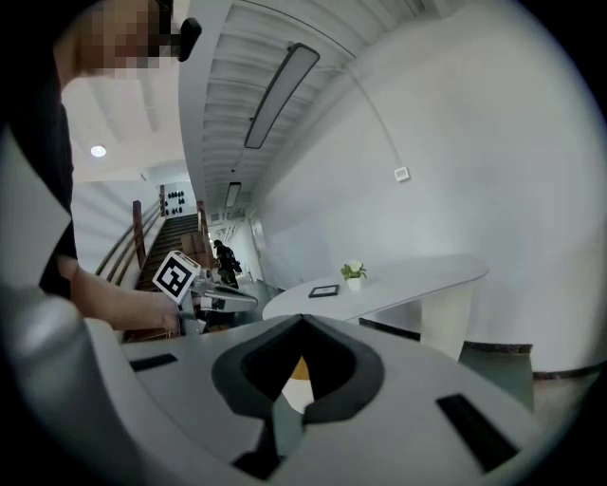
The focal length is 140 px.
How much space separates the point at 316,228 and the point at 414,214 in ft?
3.525

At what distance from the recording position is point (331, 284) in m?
0.824

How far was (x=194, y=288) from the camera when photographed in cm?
21.4

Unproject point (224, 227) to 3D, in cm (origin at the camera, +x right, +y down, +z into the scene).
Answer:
(-275.4, -51.1, 447.3)

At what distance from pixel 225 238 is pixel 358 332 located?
5.488 m

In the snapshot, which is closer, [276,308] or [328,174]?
[276,308]

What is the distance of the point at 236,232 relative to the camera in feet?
15.852

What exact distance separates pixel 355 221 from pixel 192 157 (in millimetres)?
2004

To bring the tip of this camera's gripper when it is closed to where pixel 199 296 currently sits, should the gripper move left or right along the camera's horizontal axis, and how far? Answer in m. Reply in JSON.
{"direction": "left", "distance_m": 0.182}

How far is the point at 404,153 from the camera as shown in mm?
782

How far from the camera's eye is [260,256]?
12.362 ft

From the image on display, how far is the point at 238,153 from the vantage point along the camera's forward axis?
1876mm

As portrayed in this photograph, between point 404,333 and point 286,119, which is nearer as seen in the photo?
point 404,333

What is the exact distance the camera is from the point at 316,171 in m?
1.500

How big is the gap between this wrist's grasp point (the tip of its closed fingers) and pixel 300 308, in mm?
572

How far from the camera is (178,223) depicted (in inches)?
151.91

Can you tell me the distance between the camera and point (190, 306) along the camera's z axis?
0.196m

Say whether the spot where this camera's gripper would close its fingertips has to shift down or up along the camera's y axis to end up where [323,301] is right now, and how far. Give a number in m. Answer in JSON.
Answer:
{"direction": "down", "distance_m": 0.225}

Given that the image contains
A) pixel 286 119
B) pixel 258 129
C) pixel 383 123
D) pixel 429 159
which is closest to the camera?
pixel 429 159

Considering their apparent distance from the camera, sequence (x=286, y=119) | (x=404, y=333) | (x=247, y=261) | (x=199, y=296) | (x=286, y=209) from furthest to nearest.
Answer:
1. (x=247, y=261)
2. (x=286, y=209)
3. (x=286, y=119)
4. (x=404, y=333)
5. (x=199, y=296)

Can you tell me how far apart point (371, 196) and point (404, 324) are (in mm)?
1146

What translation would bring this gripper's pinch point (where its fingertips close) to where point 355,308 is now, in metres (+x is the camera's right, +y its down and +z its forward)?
(0.198, 0.202, 0.397)

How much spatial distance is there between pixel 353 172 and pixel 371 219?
44.8 cm

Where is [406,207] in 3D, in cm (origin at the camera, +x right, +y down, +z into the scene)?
(71.4, -24.7, 87.5)

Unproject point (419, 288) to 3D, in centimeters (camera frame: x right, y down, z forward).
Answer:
(47.5, 19.0, 48.7)

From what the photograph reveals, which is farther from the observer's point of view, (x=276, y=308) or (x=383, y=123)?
(x=383, y=123)

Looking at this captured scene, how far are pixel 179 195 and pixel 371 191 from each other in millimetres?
6982
